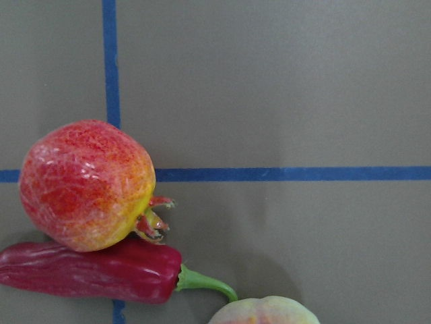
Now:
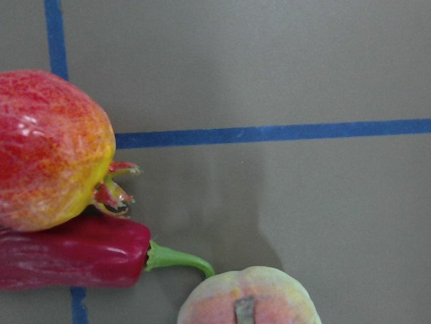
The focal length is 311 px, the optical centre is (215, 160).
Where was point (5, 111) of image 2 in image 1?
[72, 159]
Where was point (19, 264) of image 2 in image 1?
[74, 276]
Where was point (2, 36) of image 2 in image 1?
[71, 87]
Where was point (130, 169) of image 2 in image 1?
[167, 204]
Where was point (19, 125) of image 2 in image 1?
[82, 171]
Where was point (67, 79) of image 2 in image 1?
[119, 124]
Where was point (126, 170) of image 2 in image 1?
[163, 204]
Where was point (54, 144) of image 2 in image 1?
[107, 186]
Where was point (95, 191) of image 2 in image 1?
[137, 221]
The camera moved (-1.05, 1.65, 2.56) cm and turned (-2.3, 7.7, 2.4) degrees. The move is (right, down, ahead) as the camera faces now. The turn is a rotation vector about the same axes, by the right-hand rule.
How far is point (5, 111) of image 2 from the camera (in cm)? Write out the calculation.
Match in image 1: (72, 159)
Lens distortion: small
With the camera's turn undone = (72, 159) rotated by (2.3, -7.7, -2.4) degrees = (17, 153)
Parallax in y = 153 − 111 = 42 px
Pixels from centre = 153 − 160 = -7 px
Depth = (focal length × move down − pixels from centre × move ahead) ÷ parallax = (311 × 1.65 − (-7) × 2.56) ÷ 42 = (513.15 − (-17.92)) ÷ 42 = 531.07 ÷ 42 = 12.6 cm
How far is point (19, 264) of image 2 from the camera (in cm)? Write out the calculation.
Match in image 1: (74, 276)
Lens distortion: small
With the camera's turn undone = (74, 276) rotated by (2.3, -7.7, -2.4) degrees = (28, 277)
Parallax in y = 277 − 264 = 13 px
Pixels from centre = 277 − 160 = 117 px
Depth = (focal length × move down − pixels from centre × move ahead) ÷ parallax = (311 × 1.65 − 117 × 2.56) ÷ 13 = (513.15 − 299.52) ÷ 13 = 213.63 ÷ 13 = 16.4 cm
